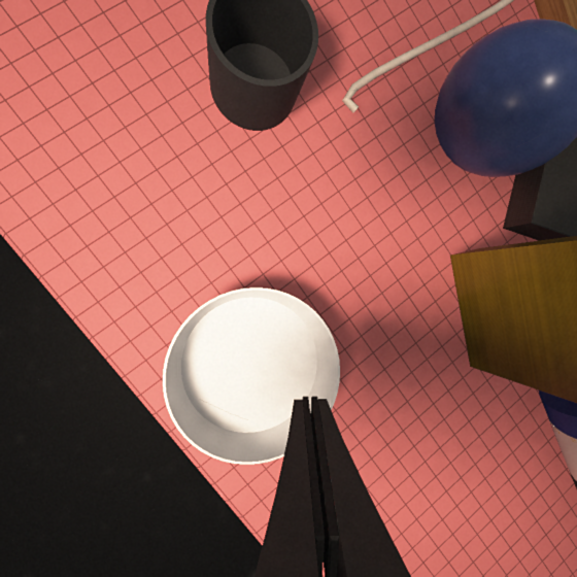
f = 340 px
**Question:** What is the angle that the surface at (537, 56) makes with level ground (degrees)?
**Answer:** 26 deg

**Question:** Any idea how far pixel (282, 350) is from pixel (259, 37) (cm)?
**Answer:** 15.7 cm

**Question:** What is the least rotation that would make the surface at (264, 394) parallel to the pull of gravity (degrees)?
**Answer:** 90 deg

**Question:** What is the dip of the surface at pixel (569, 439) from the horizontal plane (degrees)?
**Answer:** 86 deg

